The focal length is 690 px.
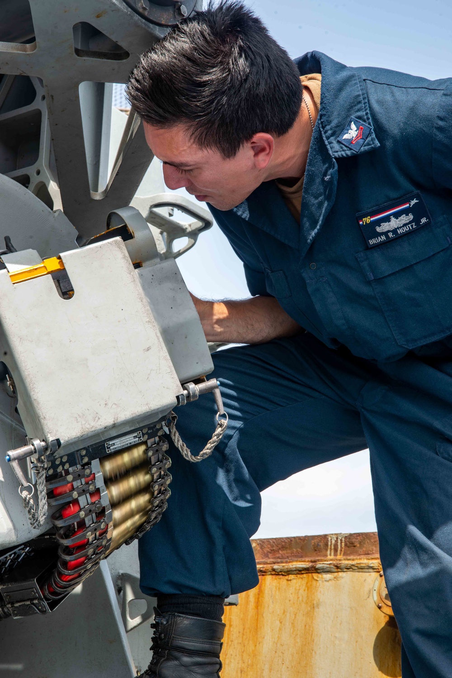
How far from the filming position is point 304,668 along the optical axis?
225cm

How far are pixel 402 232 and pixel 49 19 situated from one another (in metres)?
0.92

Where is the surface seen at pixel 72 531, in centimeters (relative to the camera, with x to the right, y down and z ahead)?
(-29, 37, 131)

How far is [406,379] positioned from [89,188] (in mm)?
1038

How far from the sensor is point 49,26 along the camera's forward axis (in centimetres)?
154

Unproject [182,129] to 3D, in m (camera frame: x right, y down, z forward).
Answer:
(-0.09, -0.44, 1.44)

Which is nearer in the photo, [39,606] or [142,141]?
[39,606]

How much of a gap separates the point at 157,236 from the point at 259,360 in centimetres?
89

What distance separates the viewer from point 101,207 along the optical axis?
2086mm

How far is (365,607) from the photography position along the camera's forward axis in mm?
2266

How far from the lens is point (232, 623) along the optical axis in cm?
241

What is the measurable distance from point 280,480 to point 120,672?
693 millimetres

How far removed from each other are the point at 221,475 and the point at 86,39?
45.1 inches

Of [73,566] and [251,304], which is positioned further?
[251,304]

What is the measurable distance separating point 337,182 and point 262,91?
28 centimetres

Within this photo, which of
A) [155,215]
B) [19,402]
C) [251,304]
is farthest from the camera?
[155,215]

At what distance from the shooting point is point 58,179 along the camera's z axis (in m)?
1.93

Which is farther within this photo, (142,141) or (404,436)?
(142,141)

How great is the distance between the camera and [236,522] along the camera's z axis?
1.63 meters

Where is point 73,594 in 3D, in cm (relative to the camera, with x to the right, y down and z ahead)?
(-43, 72, 195)

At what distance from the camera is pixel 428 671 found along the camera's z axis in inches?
56.7

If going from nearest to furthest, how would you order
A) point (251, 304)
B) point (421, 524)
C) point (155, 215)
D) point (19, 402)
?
1. point (19, 402)
2. point (421, 524)
3. point (251, 304)
4. point (155, 215)

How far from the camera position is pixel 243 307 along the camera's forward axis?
1883mm
